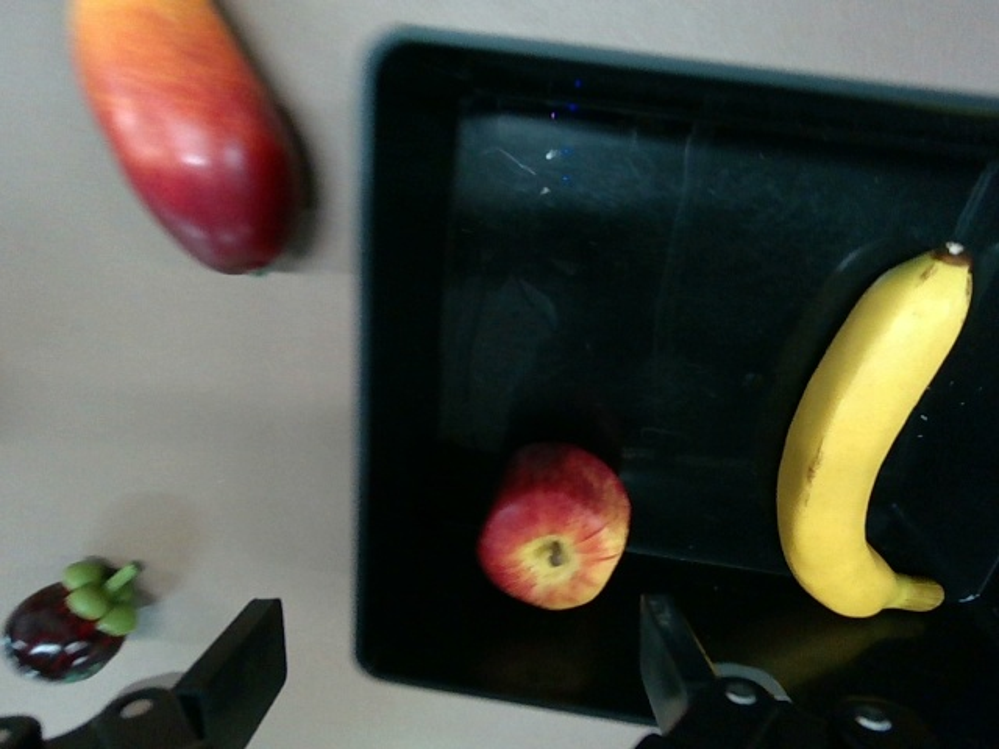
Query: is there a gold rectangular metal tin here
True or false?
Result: False
Query: Locate a dark purple mangosteen and estimate the distance from the camera (centimeters). Write "unknown" for anything that's not in the picture.
Result: (71,623), 34 centimeters
Query: Point to the banana, then give the depth in centimeters. Write "unknown" for anything that's not in the picture.
Result: (862,445), 25 centimeters
